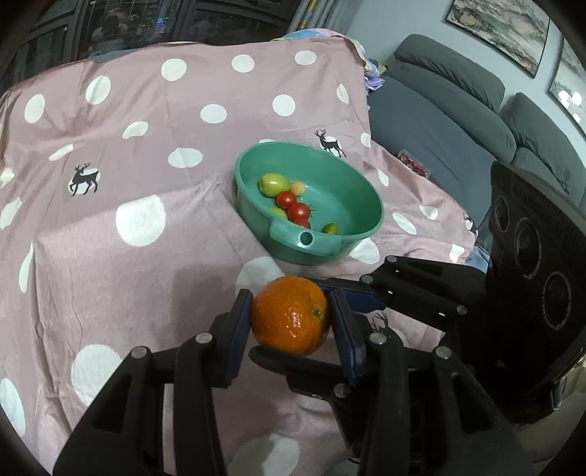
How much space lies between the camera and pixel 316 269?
0.923 ft

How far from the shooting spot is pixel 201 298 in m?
0.209

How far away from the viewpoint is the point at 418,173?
0.617m

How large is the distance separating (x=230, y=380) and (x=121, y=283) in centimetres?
20.4

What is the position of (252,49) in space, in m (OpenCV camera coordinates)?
(-0.124, -0.565, 0.483)

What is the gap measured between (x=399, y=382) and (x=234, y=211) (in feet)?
0.821

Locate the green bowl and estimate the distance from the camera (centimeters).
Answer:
(379, 216), 28.2 centimeters

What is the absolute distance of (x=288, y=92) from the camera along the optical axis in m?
0.553

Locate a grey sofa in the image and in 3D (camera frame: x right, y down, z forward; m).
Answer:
(440, 128), at (0.558, -0.423, 0.648)

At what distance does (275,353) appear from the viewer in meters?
0.093

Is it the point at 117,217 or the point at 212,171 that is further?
the point at 212,171

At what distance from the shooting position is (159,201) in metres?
0.246

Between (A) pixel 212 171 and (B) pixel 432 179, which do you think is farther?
(B) pixel 432 179

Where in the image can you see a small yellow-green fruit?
(330, 229)

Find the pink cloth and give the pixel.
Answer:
[146, 256]

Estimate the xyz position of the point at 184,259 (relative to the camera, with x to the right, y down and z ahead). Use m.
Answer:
(-0.123, 0.023, 0.232)

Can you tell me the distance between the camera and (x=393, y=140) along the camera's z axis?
26.25 inches

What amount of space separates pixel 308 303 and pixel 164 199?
0.241 m

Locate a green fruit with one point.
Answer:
[274, 185]

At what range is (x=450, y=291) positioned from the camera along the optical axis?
0.111 meters

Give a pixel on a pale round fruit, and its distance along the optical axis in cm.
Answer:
[297,188], 36.6 cm

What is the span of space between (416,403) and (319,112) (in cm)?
68.3
